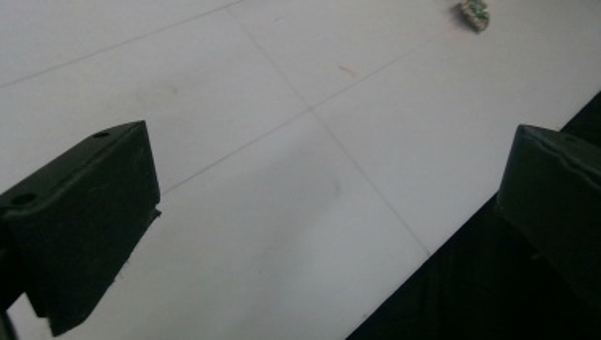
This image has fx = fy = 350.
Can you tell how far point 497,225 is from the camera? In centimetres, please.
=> I'd say 20.5cm.
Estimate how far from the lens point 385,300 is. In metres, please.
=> It's 0.173m away.
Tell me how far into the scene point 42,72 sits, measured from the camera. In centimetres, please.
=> 18.2cm, roughly.
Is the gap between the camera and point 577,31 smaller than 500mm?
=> Yes
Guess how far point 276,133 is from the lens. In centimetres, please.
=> Close to 19.8cm.
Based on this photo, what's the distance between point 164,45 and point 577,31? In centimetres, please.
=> I'd say 34.4cm.
